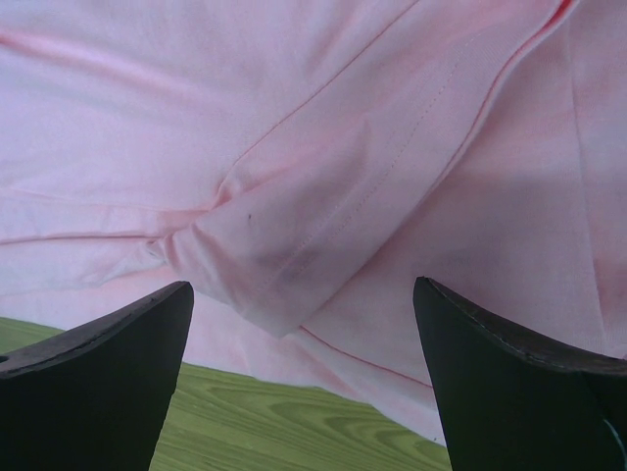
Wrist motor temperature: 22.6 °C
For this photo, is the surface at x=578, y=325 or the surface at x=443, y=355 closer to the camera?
The surface at x=443, y=355.
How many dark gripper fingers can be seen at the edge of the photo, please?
There are two dark gripper fingers.
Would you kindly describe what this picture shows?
A rumpled, light pink piece of fabric with visible seams lies on a green wood-grain surface, with two dark gripper fingers at the bottom of the view.
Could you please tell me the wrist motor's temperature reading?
The wrist motor temperature reads 22.6 °C.
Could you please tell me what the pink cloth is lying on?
A green wood-grain surface
